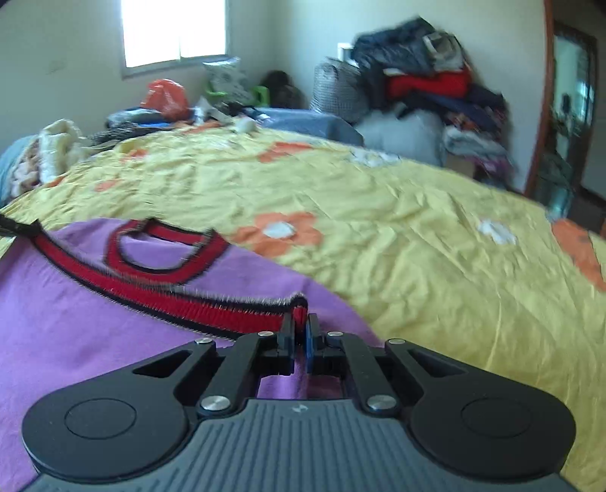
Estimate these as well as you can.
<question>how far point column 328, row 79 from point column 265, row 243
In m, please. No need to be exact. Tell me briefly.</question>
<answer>approx 1.7 metres</answer>
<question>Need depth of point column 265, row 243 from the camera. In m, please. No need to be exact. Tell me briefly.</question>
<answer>0.3 metres, roughly.</answer>
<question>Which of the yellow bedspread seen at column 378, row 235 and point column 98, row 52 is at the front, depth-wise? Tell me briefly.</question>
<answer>Closer: the yellow bedspread seen at column 378, row 235</answer>
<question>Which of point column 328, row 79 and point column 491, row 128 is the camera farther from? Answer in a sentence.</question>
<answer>My answer is point column 328, row 79.</answer>
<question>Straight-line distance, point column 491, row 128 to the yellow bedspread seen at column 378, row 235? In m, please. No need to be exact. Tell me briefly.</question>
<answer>Straight line: 1.7 metres.</answer>
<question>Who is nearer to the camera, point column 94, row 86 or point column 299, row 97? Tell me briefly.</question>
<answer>Point column 94, row 86, it seems.</answer>
